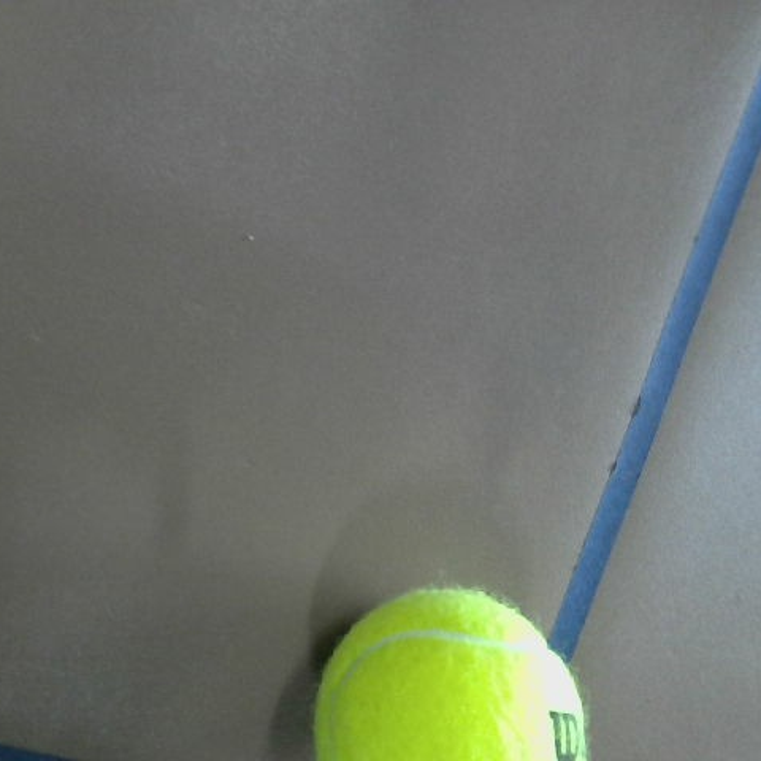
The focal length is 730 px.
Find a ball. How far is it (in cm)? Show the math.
Pixel: (444, 674)
Endpoints: (324, 674), (569, 674)
Size in the image = 569 - 324 = 245 px
Physical size ~ 6.1 cm
Distance from the camera = focal length * physical size / size in the image = 730 * 6.1 / 245 = 18.2 cm
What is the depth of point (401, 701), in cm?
16.7
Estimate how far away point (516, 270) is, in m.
0.221
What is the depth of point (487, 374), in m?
0.222
